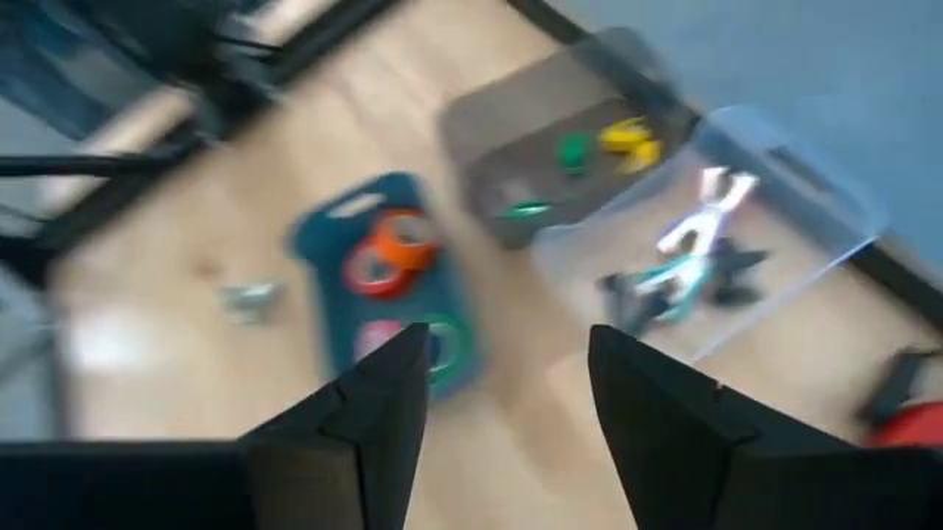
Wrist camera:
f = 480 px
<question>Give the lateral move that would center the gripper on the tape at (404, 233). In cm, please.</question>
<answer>I need to move sideways to line up with the tape at (404, 233), and the move is 7.3 centimeters to the left.</answer>
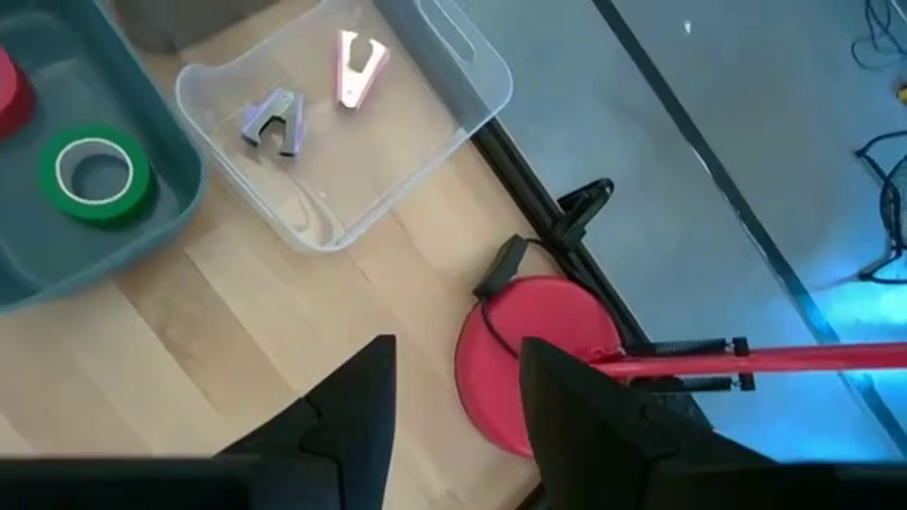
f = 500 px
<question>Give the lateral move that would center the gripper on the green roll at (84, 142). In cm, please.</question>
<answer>I need to move sideways to line up with the green roll at (84, 142), and the move is 22.0 centimeters to the left.</answer>
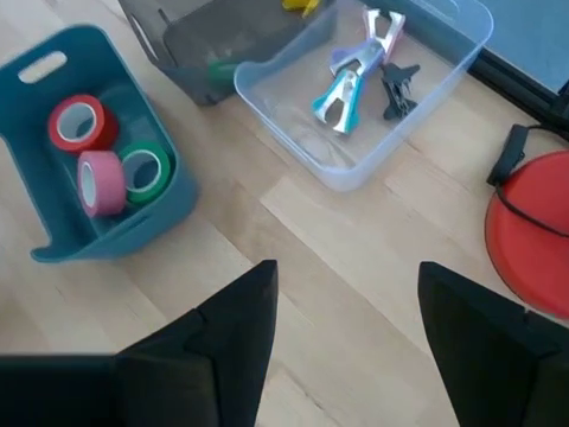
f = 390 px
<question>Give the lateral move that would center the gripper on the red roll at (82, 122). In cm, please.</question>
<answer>I need to move sideways to line up with the red roll at (82, 122), and the move is 25.8 centimeters to the left.</answer>
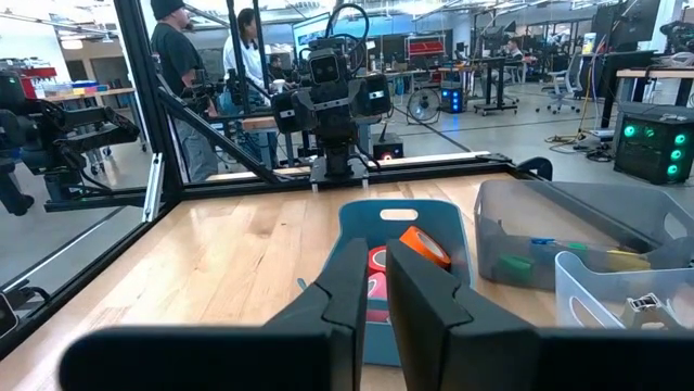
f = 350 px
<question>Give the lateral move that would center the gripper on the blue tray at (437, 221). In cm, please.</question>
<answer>I need to move sideways to line up with the blue tray at (437, 221), and the move is 10.2 centimeters to the right.</answer>
